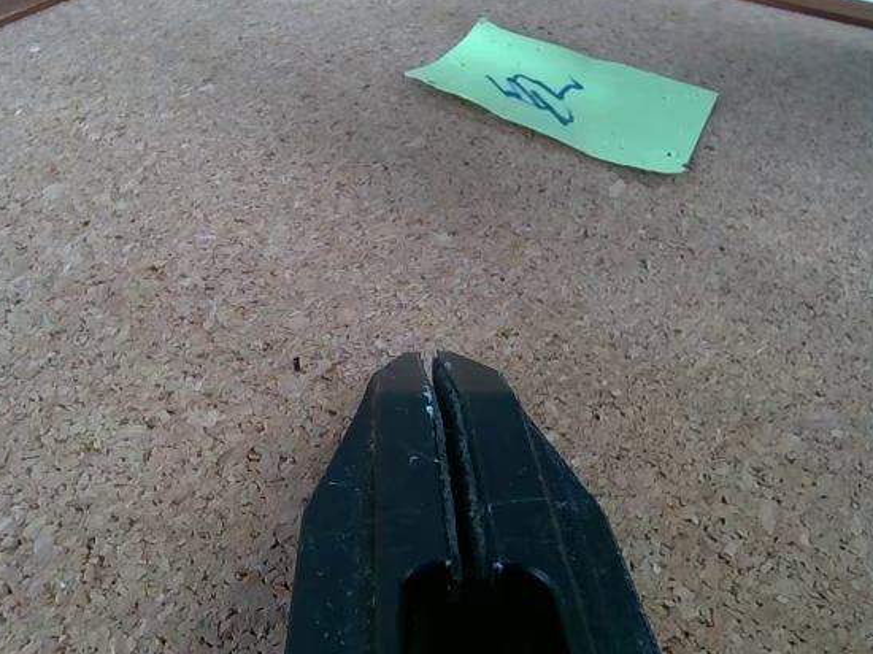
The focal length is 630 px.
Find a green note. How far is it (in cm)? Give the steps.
Pixel: (626, 115)
Edge pixels: (442, 57), (697, 138)
Span in pixels = sqrt((697 - 442)^2 + (138 - 57)^2) = 268 px
True span ≈ 7.5 cm
Distance from the camera = focal length * true span / span in pixels = 630 * 7.5 / 268 = 17.6 cm
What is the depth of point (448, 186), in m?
0.147
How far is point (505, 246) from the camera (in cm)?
13.4
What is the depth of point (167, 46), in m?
0.187
